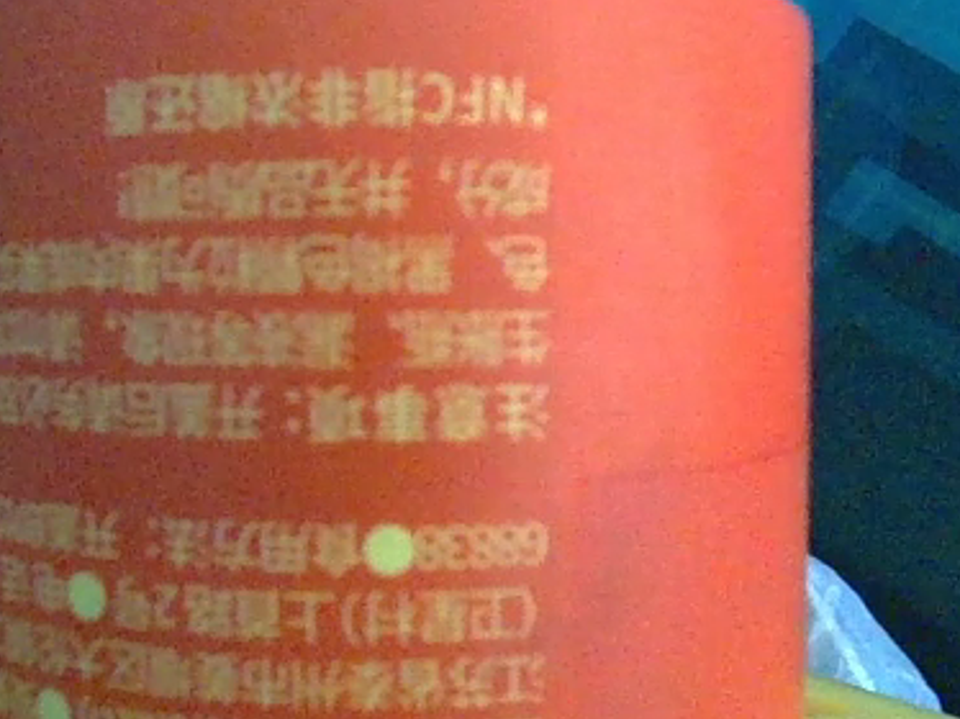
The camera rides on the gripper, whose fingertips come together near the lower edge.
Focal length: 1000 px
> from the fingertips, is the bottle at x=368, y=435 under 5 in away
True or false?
True.
